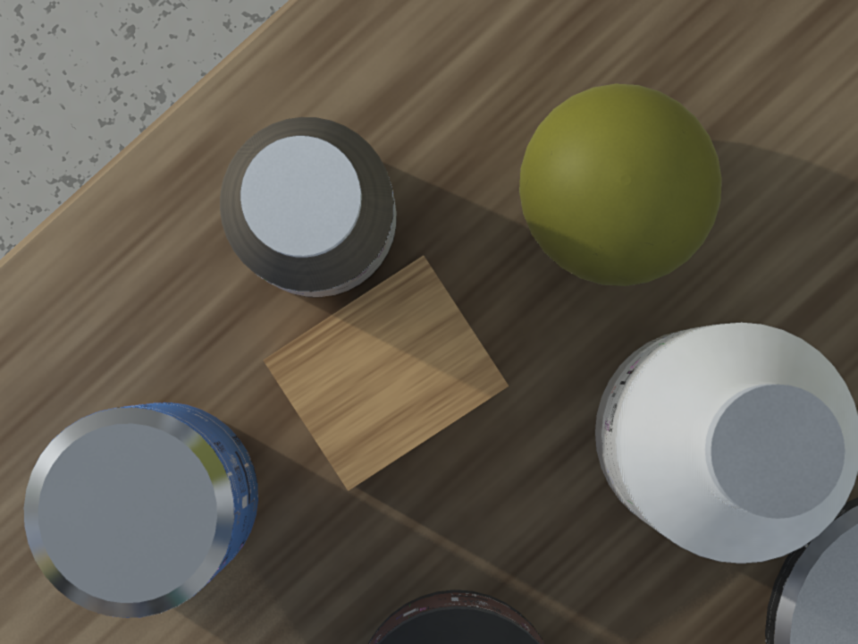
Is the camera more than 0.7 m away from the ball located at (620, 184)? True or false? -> true
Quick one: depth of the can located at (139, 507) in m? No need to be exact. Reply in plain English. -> Around 0.89 m.
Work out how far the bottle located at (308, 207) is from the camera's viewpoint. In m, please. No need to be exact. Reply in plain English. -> 0.89 m or so.
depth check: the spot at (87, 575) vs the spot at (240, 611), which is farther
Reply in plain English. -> The spot at (240, 611) is the more distant one.
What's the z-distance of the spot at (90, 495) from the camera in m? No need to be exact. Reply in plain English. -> That's 0.89 m.
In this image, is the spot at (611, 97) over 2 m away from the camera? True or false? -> false
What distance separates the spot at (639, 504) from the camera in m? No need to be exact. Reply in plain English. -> Its depth is about 0.88 m.
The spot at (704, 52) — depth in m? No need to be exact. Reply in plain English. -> Roughly 1.02 m.
